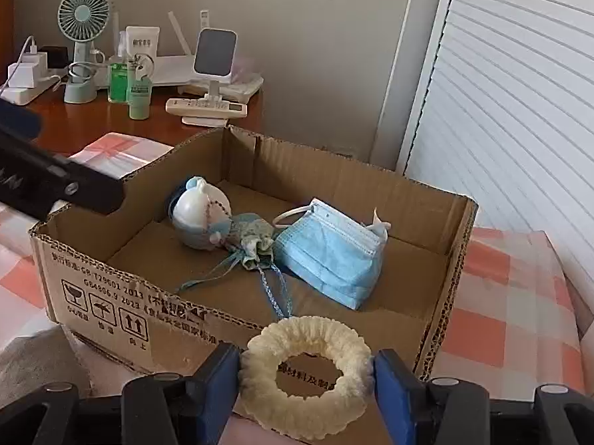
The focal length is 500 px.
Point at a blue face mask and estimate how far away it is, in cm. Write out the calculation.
Position in the image: (329, 250)
Edges: (316, 289), (336, 209)
Size in the image = √((336 − 316)² + (289 − 209)²) = 82 px
Actual size ≈ 6.3 cm
Depth = focal length × actual size / size in the image = 500 × 6.3 / 82 = 38.4 cm
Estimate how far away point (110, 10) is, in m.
0.748
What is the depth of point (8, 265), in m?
0.362
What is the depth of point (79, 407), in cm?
8.5
